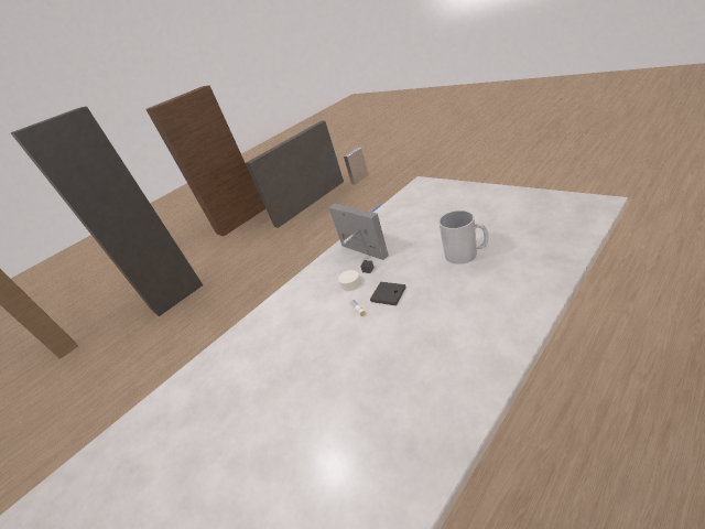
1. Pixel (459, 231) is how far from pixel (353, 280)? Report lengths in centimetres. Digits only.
26.9
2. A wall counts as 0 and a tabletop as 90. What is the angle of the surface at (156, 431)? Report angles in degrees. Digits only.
90
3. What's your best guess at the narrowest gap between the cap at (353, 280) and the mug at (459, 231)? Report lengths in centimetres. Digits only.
21.1
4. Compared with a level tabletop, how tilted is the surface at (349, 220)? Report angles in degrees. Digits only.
90
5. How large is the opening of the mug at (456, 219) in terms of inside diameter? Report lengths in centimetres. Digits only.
7.2
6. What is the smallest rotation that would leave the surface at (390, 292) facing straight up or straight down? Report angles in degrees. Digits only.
1
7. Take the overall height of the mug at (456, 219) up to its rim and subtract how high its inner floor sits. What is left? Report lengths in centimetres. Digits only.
9.3
